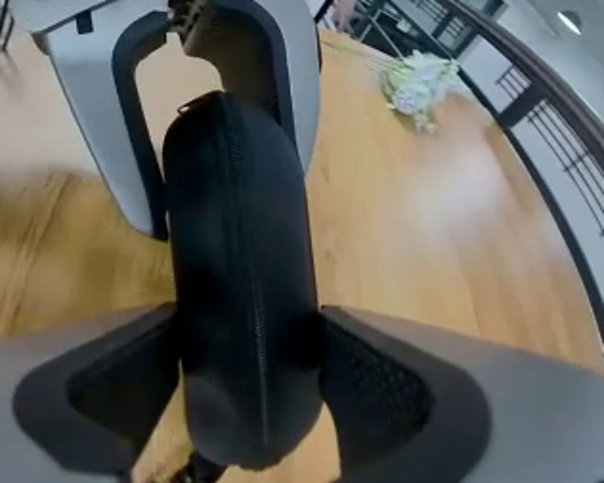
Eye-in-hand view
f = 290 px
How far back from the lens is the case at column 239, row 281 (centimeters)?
10 cm

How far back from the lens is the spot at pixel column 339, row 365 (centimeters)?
9 cm

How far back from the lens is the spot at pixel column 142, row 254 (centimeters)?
17 cm

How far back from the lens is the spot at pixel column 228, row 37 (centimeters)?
11 cm

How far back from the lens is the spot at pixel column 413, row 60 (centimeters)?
39 cm

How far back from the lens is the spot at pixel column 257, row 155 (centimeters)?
9 cm

